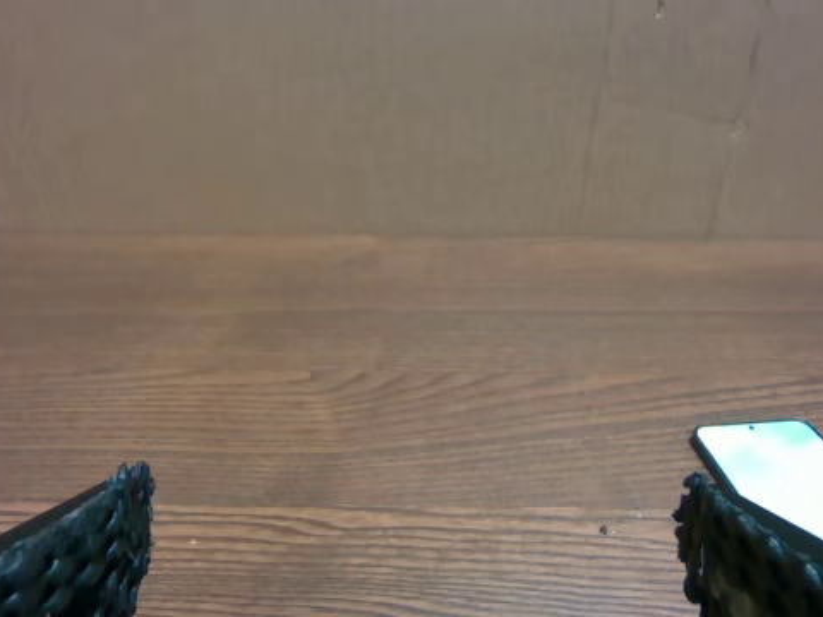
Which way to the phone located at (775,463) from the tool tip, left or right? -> Right
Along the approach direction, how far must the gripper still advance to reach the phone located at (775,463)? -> 0.174 m
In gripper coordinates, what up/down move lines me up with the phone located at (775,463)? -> Down 0.145 m
